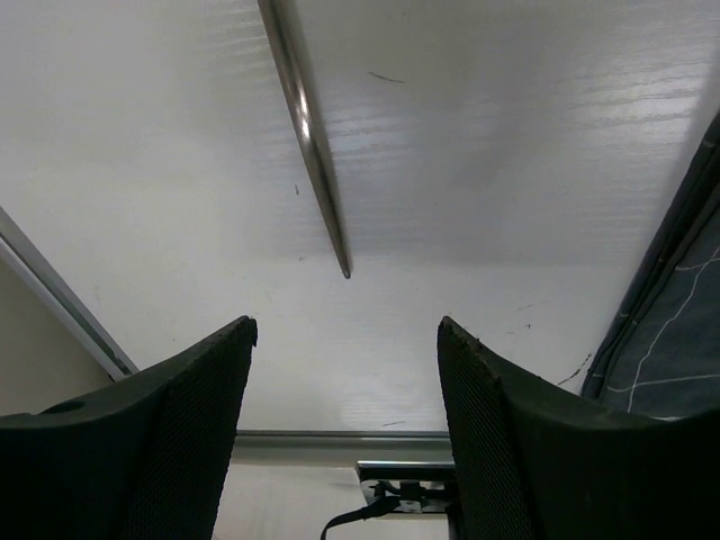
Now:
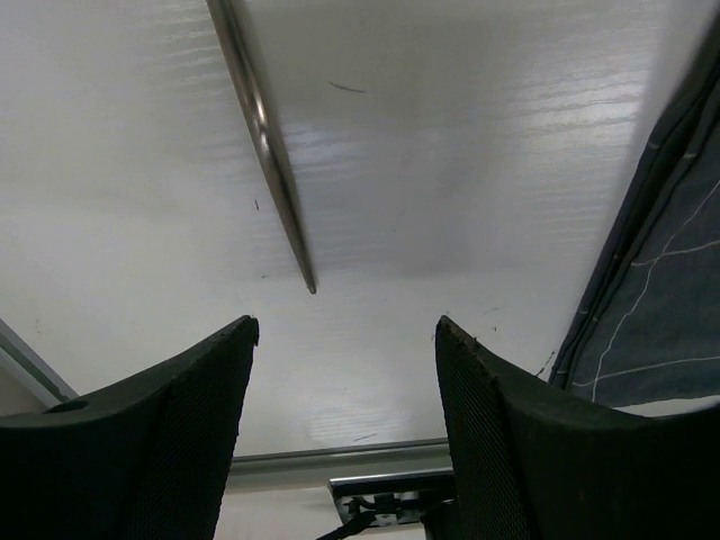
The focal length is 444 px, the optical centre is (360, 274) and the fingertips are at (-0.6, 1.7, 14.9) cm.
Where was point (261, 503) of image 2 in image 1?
[292, 477]
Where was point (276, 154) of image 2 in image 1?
[317, 142]
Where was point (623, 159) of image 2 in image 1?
[674, 157]
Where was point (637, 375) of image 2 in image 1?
[679, 385]
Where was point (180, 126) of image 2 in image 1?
[227, 111]
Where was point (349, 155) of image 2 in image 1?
[387, 145]
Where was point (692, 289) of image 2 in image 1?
out of view
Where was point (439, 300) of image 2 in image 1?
[473, 292]
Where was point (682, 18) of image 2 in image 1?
out of view
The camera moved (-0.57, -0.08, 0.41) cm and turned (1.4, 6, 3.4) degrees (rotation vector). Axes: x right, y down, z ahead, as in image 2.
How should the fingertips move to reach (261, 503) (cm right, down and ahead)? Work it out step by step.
In image 1: (292, 477)
Lens distortion: small
With the camera's turn undone = (292, 477) rotated by (-1.4, -6, -3.4) degrees = (255, 500)
Shift in x = 255 − 261 = -6 px, too small to triangulate
Depth ≈ 34.9 cm
Right of the camera ≈ -7.8 cm
Down from the camera ≈ 18.2 cm
From the fingertips = (right, down, depth) − fingertips = (-7.8, 18.2, 34.9) − (-0.6, 1.7, 14.9) = (-7.2, 16.5, 20.0) cm
Between the fingers? no
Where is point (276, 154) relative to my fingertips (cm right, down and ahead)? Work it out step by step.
In image 1: (317, 142)
Lens distortion: small
With the camera's turn undone = (317, 142) rotated by (-1.4, -6, -3.4) degrees = (262, 156)
Shift in x = 262 − 276 = -14 px
Pixels from centre = 262 − 360 = -98 px
Depth = (focal length × move right − pixels from centre × move ahead) / shift = (444 × (-0.57) − (-98) × 0.41) / (-14) = (-253.08 − (-40.18)) / (-14) = -212.9 / (-14) = 15.2 cm
Right of the camera = (x − centre x) × depth / focal length = (276 − 360) × 15.2 / 444 = -2.9 cm
Down from the camera = (y − centre y) × depth / focal length = (154 − 274) × 15.2 / 444 = -4.1 cm
From the fingertips = (right, down, depth) − fingertips = (-2.9, -4.1, 15.2) − (-0.6, 1.7, 14.9) = (-2.3, -5.8, 0.3) cm
Between the fingers? no
